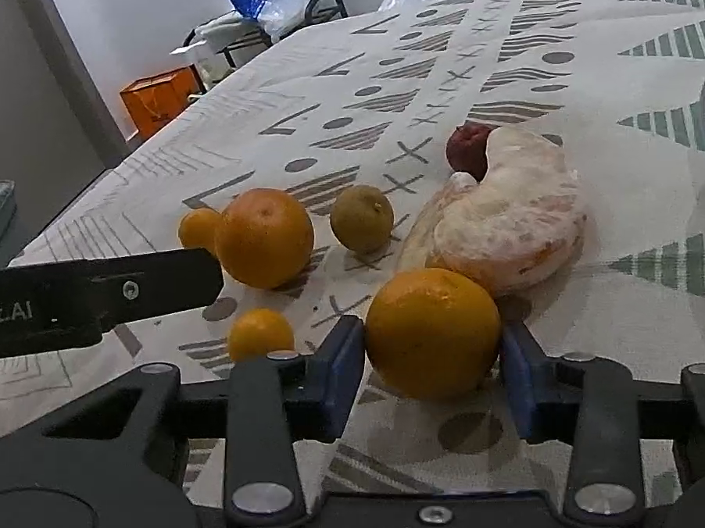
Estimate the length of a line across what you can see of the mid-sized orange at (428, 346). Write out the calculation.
Actual span: about 3.3 cm
Edges: (418, 399), (444, 269)
Span in the image = sqrt((444 - 418)^2 + (399 - 269)^2) = 133 px
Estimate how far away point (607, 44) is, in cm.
33.0
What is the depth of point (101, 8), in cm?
233.1
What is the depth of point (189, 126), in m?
0.452
